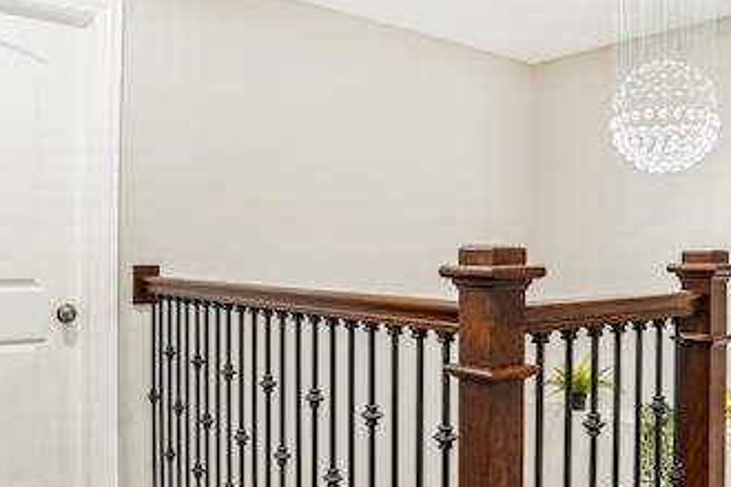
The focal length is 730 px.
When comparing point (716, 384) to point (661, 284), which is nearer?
point (716, 384)

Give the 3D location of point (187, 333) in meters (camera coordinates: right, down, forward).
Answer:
(-0.60, 0.31, 2.61)

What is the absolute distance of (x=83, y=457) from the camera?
2744 mm

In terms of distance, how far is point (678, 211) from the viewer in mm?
3407

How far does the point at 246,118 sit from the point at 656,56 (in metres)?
1.93

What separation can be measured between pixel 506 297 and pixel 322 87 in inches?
87.9

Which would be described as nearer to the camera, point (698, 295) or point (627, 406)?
point (698, 295)

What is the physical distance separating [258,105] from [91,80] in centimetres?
64

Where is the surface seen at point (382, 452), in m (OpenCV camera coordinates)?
(0.09, 1.02, 3.55)

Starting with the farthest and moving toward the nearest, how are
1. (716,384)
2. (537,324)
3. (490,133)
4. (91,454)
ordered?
(490,133)
(91,454)
(716,384)
(537,324)

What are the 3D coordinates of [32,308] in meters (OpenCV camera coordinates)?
(-1.15, 0.23, 2.70)

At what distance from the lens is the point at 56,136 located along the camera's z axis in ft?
8.97

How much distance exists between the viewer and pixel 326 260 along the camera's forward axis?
10.9 feet

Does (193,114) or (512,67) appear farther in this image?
(512,67)

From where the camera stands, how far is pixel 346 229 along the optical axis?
134 inches

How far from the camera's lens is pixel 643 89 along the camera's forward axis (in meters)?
2.61

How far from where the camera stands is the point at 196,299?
95.6 inches

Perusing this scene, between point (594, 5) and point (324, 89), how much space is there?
4.13ft

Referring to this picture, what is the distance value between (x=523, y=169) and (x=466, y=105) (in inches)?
22.4

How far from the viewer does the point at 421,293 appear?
3666mm

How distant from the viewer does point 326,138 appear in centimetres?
333

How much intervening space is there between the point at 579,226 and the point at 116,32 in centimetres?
245

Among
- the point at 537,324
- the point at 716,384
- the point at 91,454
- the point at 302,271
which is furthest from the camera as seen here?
the point at 302,271
